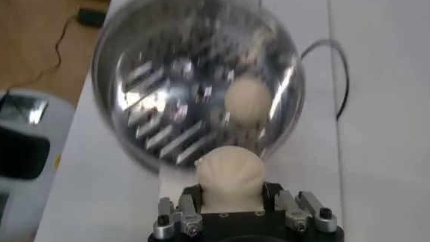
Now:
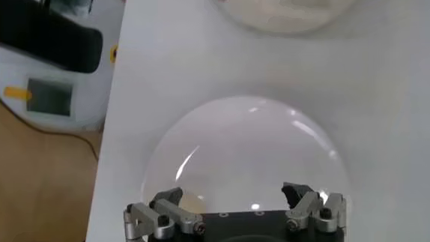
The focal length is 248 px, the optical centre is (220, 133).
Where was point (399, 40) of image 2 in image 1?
[287, 184]
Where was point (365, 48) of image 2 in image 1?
hidden
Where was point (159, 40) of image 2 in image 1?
[86, 191]
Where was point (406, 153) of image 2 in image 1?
out of view
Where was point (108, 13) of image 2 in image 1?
[58, 121]
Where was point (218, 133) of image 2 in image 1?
out of view
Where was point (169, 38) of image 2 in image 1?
[95, 189]
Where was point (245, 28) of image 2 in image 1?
hidden
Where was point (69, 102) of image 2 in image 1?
[1, 210]
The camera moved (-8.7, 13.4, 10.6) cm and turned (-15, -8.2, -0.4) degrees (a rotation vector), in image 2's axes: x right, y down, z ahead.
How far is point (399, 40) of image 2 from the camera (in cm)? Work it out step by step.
Same point in image 1: (287, 184)
Lens distortion: small
With the camera's turn undone = (287, 184) rotated by (15, 8.2, 0.4) degrees = (325, 120)
Shift in y = 120 − 40 = 80 px
Pixels from centre = 120 − 133 = -13 px
Depth = (focal length × move down − pixels from centre × move ahead) / shift = (248 × 13.4 − (-13) × 10.6) / 80 = (3323.2 − (-137.8)) / 80 = 3461 / 80 = 43.3 cm
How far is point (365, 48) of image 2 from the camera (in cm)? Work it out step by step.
Same point in image 1: hidden, so can't triangulate
Depth ≈ 42.3 cm
